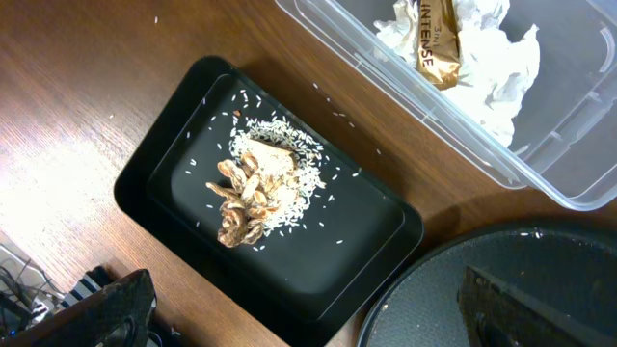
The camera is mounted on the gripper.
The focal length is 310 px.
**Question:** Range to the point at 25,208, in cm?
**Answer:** about 37.7 centimetres

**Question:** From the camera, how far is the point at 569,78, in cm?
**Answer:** about 29.2 centimetres

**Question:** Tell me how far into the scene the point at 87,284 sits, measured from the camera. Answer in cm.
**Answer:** about 36.0 centimetres

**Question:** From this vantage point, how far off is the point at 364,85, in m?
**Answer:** about 0.317 metres

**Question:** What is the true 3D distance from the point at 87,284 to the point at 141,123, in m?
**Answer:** about 0.198 metres

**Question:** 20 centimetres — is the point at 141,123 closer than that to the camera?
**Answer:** nope

